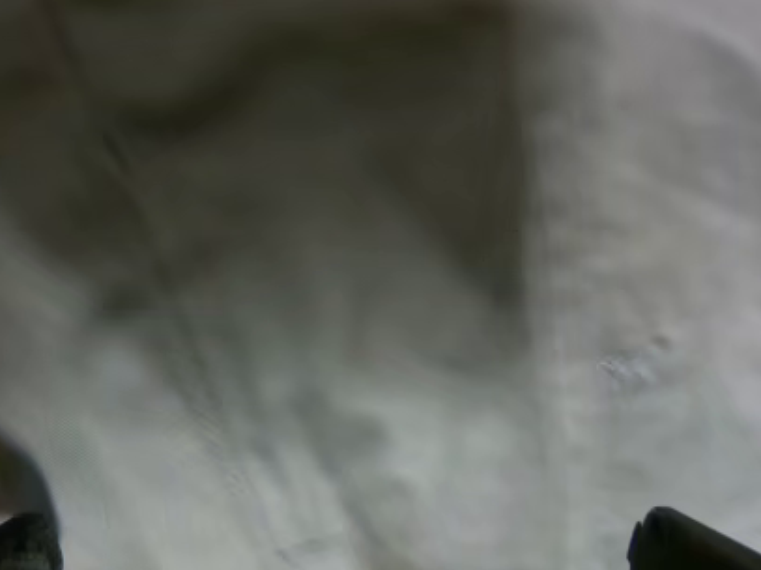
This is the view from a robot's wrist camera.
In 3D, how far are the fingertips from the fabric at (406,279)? Around 4.9 centimetres.
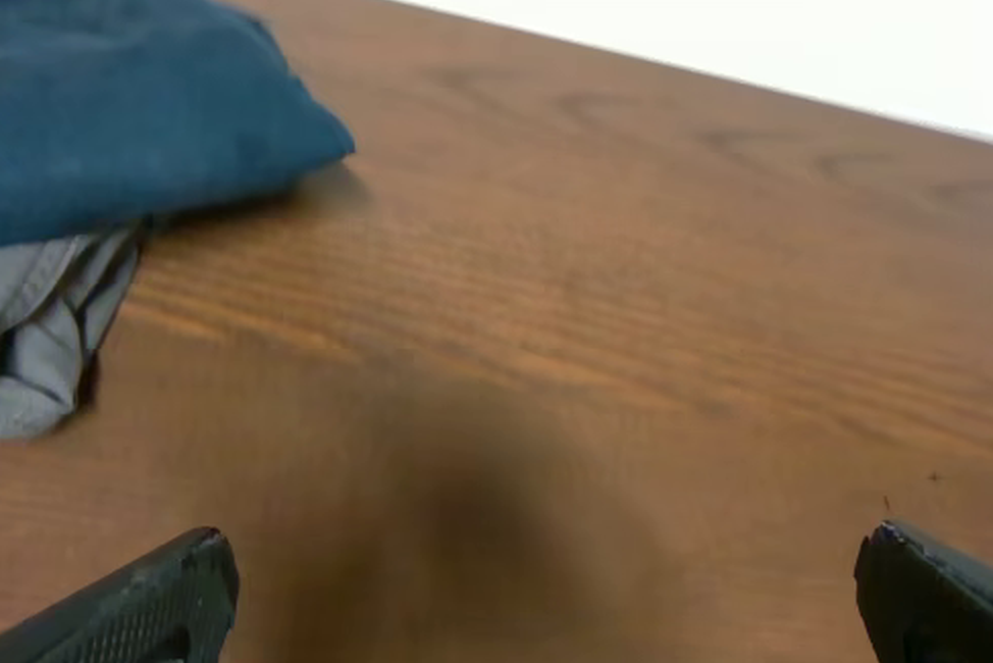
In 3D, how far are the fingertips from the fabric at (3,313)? Around 23.8 centimetres.
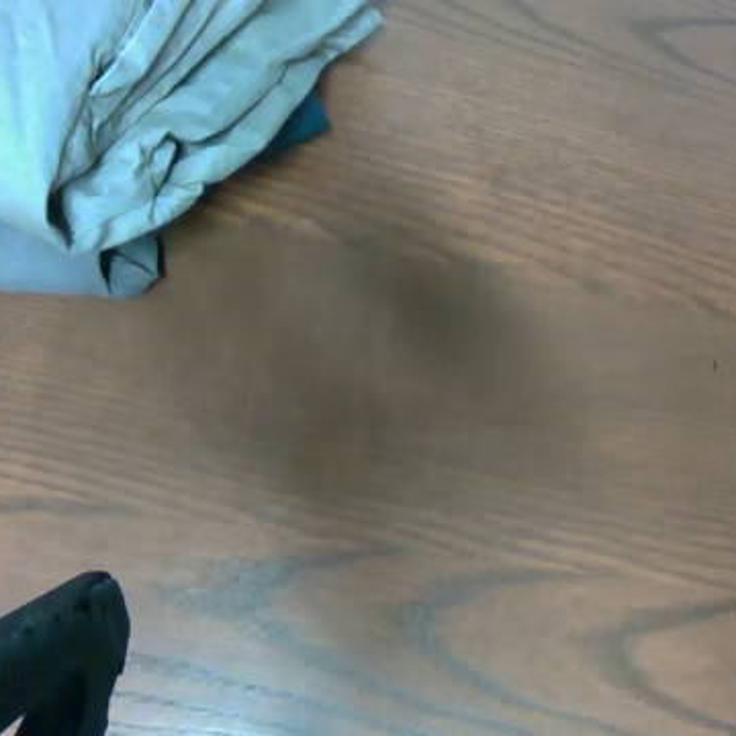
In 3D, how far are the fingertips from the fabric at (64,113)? Around 29.4 centimetres.
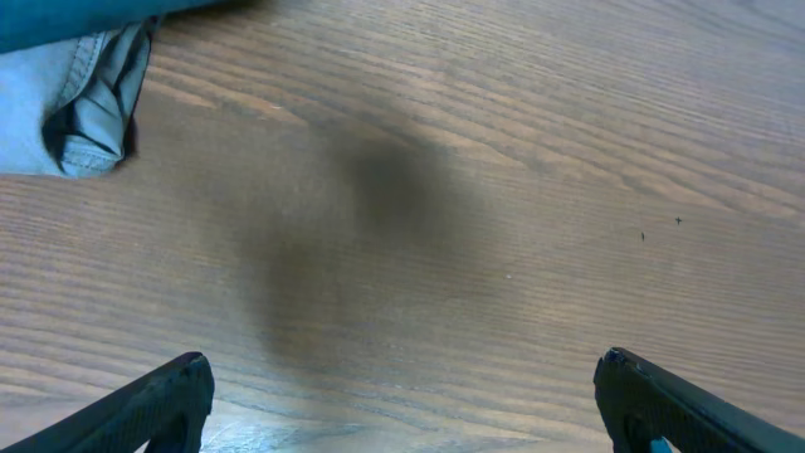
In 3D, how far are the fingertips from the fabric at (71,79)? Around 23.9 centimetres.
